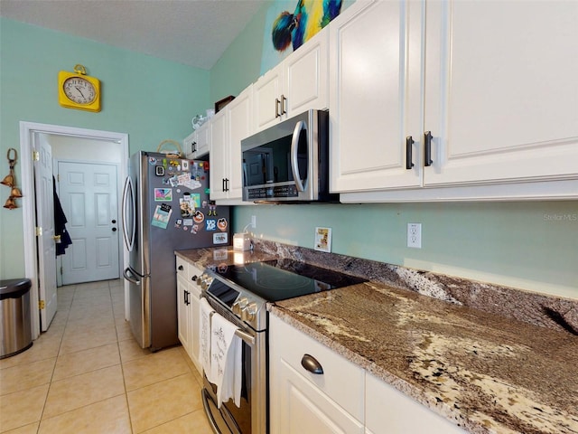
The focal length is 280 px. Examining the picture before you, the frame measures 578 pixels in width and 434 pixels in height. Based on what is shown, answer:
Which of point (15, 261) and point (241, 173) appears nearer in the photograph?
point (241, 173)

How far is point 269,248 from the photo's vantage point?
2266 millimetres

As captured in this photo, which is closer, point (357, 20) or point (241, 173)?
point (357, 20)

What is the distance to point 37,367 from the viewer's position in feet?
7.30

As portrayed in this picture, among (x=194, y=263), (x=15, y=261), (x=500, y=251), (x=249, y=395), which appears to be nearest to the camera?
(x=500, y=251)

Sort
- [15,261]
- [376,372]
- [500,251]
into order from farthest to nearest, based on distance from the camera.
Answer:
[15,261]
[500,251]
[376,372]

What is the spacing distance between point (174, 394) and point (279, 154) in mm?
1761

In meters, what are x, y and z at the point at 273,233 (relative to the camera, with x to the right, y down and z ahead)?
(-0.13, 0.14, 2.28)

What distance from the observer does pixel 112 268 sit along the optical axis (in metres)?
4.81

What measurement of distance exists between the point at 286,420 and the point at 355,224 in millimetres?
949

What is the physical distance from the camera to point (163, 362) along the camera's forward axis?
2299 mm

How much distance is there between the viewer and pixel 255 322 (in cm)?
116

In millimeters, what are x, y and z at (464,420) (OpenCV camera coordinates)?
(330, 382, 527)

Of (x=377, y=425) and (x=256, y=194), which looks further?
(x=256, y=194)

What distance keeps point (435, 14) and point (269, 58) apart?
5.69 feet

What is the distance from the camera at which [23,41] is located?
2.57 m

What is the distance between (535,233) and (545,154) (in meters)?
0.37

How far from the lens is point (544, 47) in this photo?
0.66 m

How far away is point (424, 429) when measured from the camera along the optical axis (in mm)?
608

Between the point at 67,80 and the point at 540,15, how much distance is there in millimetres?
3509

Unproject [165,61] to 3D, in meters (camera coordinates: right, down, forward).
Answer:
(-1.41, -1.77, 3.21)

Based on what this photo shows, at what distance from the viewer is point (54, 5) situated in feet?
7.65

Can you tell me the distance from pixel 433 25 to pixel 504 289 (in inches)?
34.9
